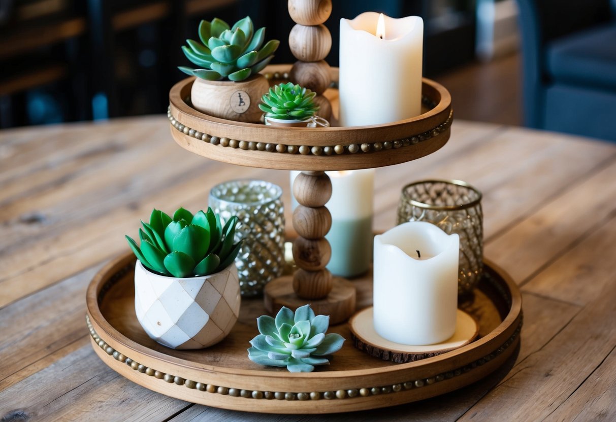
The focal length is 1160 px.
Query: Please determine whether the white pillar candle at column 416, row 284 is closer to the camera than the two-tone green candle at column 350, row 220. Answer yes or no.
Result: Yes
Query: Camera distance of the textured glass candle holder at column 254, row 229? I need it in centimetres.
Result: 110.4 centimetres
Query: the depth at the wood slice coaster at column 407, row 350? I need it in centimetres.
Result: 98.2 centimetres
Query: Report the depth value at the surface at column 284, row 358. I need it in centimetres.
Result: 94.8 centimetres
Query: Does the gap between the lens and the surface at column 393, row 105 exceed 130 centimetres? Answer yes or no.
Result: No
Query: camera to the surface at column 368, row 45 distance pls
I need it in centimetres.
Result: 96.2 centimetres
